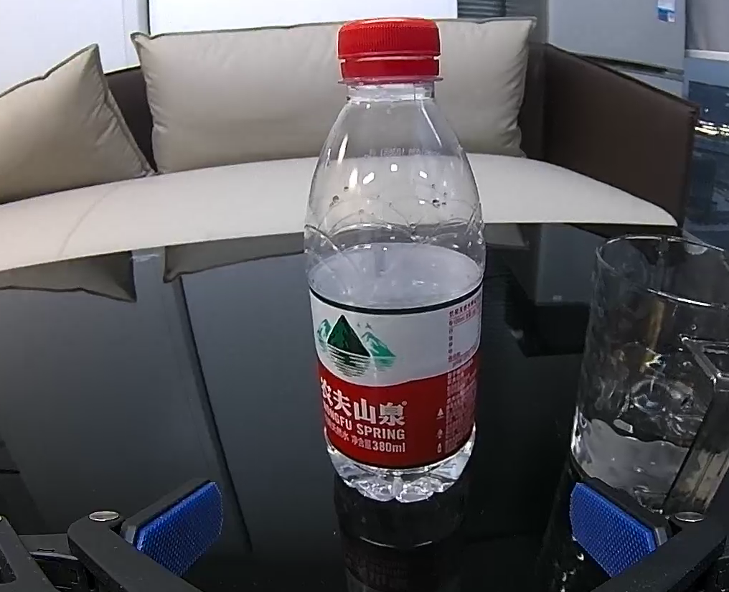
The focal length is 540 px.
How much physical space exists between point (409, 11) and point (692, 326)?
1.55 metres

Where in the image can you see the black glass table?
[87, 400]

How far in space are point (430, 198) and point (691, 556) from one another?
129 millimetres

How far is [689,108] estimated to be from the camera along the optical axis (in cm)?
74.4

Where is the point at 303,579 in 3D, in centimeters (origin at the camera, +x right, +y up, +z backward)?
(-2.6, -11.2, -19.2)

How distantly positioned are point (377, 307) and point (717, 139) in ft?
5.58

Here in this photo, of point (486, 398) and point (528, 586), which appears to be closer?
point (528, 586)

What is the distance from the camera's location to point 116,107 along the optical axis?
47.46 inches

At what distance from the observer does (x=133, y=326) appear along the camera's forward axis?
0.42 meters

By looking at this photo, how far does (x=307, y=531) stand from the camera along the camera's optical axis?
0.713ft

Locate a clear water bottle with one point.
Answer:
[396, 313]

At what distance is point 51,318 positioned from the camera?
0.46 m

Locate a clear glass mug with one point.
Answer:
[669, 370]

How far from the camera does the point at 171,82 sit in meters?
1.19

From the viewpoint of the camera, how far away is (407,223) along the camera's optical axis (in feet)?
0.55

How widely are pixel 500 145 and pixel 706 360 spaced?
1233mm

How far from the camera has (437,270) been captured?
17.3 cm

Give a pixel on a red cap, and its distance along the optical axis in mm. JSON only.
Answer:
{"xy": [389, 46], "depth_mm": 154}

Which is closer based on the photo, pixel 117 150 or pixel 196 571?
pixel 196 571

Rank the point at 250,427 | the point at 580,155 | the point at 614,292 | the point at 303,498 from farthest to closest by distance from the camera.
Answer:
1. the point at 580,155
2. the point at 250,427
3. the point at 303,498
4. the point at 614,292

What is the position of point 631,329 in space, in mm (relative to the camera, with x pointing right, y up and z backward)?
(93, -10, -171)
